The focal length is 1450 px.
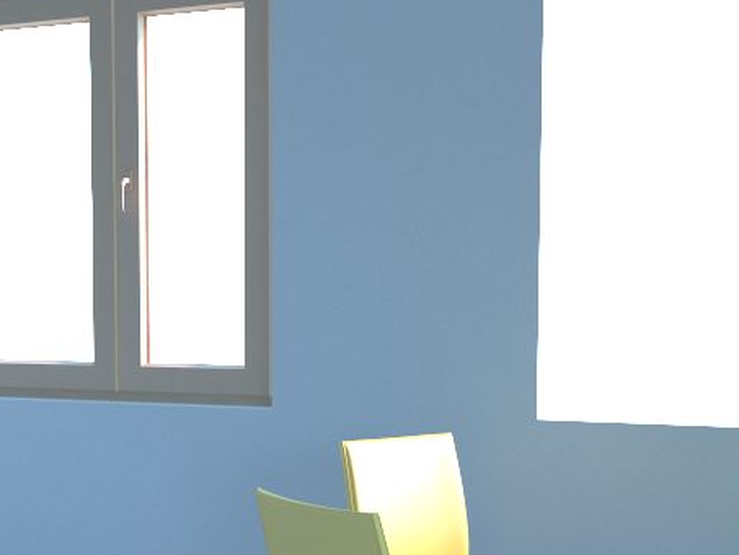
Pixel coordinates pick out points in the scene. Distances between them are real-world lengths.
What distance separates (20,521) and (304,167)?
4.70 ft

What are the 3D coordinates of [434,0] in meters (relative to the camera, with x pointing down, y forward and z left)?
(-0.72, 3.94, -0.17)

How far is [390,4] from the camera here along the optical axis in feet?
13.1

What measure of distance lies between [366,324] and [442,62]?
0.72 metres

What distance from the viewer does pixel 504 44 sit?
153 inches

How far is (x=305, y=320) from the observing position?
4.06 m

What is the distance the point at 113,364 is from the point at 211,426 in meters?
0.40

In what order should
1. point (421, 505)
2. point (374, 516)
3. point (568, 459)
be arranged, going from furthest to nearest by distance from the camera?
point (568, 459)
point (421, 505)
point (374, 516)

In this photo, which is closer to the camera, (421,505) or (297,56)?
(421,505)

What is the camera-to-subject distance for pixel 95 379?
14.3ft

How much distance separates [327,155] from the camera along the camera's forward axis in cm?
404

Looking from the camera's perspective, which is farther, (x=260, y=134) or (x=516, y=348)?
(x=260, y=134)

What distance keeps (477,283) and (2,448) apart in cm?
160

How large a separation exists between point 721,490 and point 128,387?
5.69 feet

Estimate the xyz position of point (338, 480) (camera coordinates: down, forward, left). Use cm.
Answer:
(57, 403, 9)

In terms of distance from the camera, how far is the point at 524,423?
3.85m

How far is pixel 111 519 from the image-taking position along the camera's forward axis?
428cm

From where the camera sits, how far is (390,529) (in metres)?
3.43

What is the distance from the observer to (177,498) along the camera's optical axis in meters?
4.21

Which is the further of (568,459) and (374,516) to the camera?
(568,459)

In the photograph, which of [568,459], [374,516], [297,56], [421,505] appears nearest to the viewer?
[374,516]

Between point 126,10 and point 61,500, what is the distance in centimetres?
149

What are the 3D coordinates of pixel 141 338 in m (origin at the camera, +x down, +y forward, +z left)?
(0.18, 4.31, 0.68)
